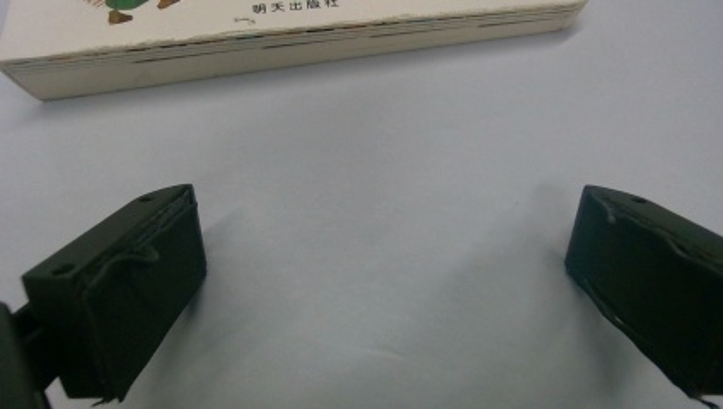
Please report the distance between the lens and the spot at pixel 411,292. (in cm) 9.5 cm
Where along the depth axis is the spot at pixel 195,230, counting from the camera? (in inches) 3.2 in
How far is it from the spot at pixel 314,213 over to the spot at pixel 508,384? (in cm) 6.4 cm
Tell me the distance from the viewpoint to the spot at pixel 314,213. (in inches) 4.0 in
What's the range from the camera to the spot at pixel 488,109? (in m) 0.116 m
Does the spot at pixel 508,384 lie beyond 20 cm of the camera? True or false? False
